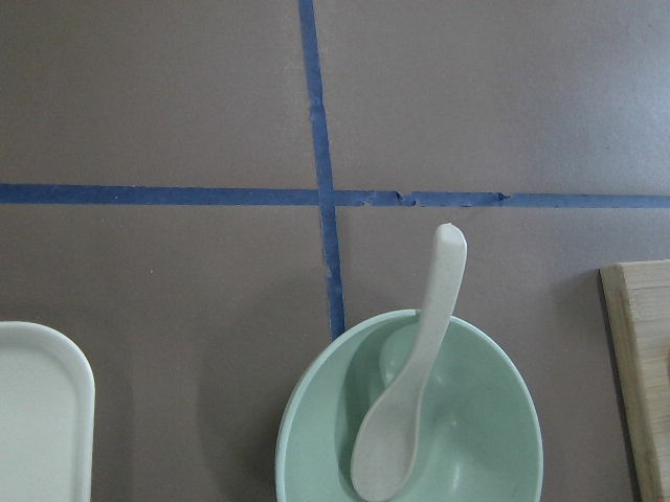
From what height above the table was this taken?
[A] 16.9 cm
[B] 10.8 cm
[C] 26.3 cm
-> C
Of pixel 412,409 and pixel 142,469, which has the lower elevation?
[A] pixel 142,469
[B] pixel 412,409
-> A
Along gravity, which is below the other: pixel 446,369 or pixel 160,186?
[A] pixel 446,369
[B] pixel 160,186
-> B
